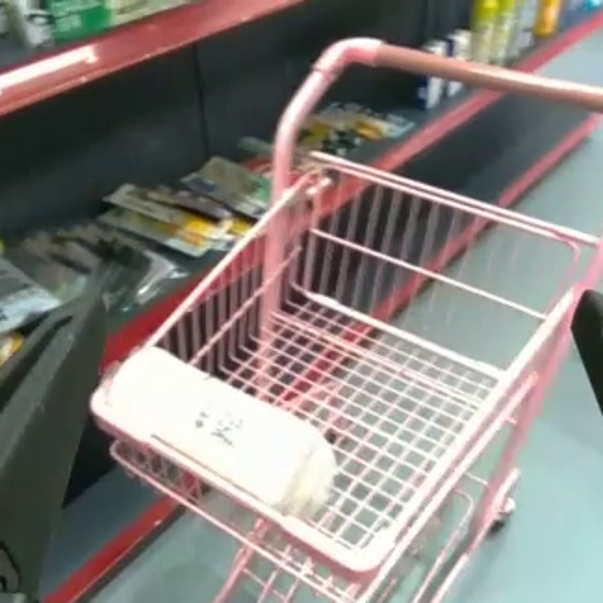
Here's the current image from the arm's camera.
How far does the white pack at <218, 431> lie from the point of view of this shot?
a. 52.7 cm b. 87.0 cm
a
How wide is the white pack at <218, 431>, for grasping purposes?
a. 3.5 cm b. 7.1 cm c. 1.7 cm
b
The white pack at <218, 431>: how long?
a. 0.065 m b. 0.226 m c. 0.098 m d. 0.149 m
b
